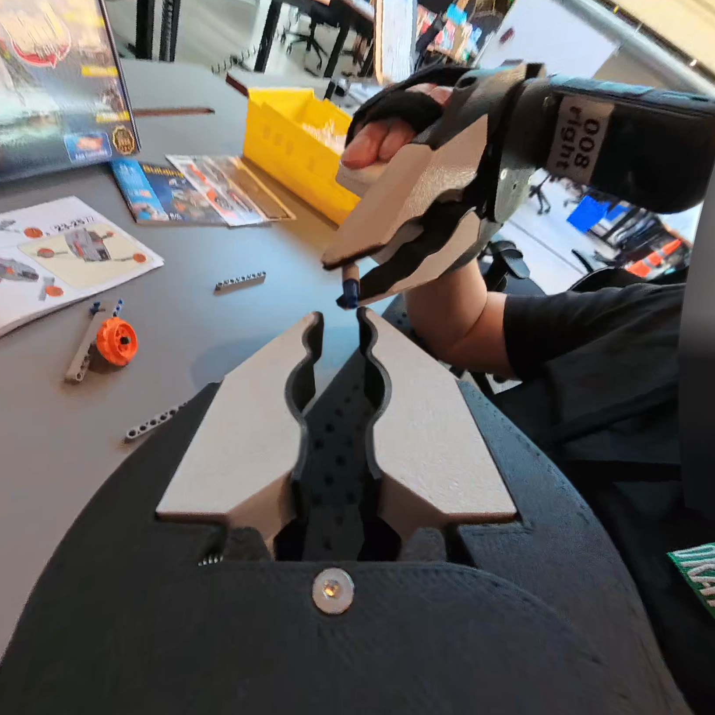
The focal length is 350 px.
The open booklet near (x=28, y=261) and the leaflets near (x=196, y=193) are 241 millimetres apart.
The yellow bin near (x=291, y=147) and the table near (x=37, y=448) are 533 millimetres apart.
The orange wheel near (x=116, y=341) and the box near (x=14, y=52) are 288 millimetres apart.
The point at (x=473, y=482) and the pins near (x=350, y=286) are 99 millimetres apart.
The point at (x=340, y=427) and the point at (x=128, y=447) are 176 millimetres apart.
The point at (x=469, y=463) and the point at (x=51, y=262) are 409 millimetres apart.
